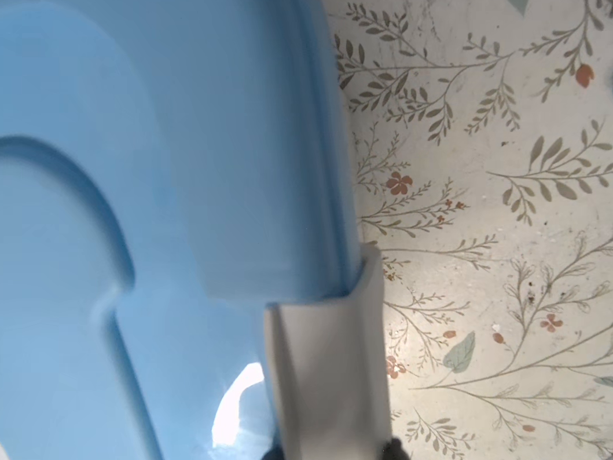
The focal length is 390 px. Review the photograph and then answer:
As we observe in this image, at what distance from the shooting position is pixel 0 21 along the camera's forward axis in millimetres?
74

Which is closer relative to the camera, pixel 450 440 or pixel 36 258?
pixel 36 258

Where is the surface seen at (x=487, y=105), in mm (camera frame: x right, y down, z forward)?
(101, -64, 211)

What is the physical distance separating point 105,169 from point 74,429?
0.078m

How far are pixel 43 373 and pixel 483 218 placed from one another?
0.219 meters

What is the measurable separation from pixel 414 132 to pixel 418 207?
43 mm

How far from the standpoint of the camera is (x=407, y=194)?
0.783 feet

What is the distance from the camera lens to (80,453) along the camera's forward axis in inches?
4.70

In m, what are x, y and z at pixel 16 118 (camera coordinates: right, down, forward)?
(-0.057, -0.021, 0.083)

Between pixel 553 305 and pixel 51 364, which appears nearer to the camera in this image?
pixel 51 364

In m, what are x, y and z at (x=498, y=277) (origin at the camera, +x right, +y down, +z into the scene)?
(0.121, 0.028, 0.236)

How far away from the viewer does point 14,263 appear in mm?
95

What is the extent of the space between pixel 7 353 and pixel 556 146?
249 millimetres

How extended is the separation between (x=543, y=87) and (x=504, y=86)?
2.0cm

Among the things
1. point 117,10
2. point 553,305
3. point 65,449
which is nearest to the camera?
point 117,10

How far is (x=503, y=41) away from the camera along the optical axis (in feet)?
0.659

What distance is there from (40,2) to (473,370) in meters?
0.278

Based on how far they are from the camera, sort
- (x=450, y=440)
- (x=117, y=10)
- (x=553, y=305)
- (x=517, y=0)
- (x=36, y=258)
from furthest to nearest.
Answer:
(x=450, y=440), (x=553, y=305), (x=517, y=0), (x=36, y=258), (x=117, y=10)

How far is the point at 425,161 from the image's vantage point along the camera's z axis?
23.0 centimetres

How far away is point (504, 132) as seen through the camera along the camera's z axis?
0.697ft

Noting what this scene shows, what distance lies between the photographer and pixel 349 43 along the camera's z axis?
8.81 inches

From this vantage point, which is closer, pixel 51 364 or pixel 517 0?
pixel 51 364

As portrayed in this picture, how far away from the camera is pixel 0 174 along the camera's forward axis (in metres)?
0.088
